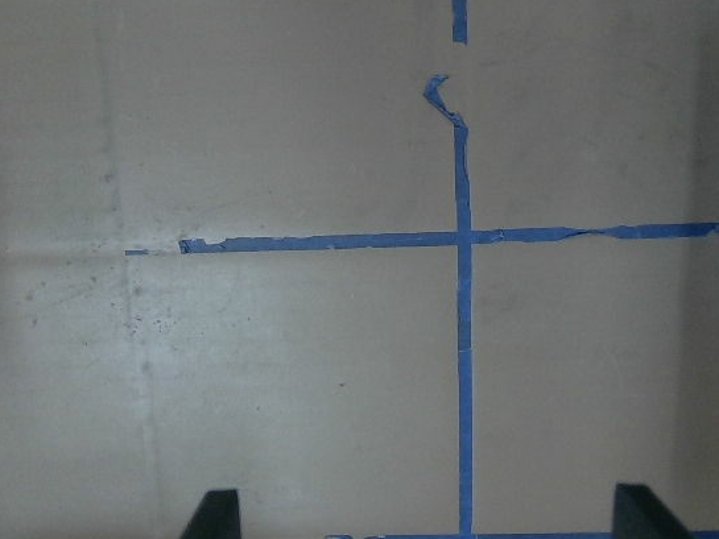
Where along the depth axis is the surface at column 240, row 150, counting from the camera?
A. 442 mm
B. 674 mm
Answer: A
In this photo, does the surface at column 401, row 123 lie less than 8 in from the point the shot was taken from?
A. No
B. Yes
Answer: A
